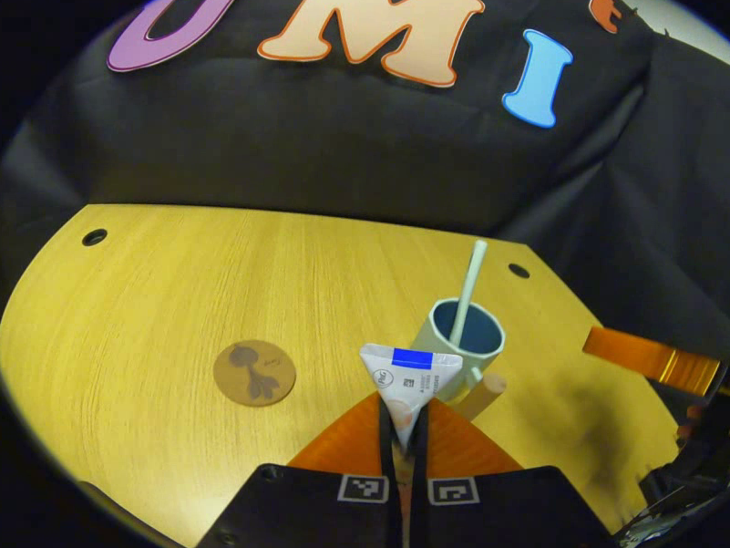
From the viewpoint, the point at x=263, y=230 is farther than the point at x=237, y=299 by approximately 147 mm.
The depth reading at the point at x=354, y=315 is 364 mm.
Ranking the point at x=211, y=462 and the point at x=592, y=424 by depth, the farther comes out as the point at x=592, y=424.
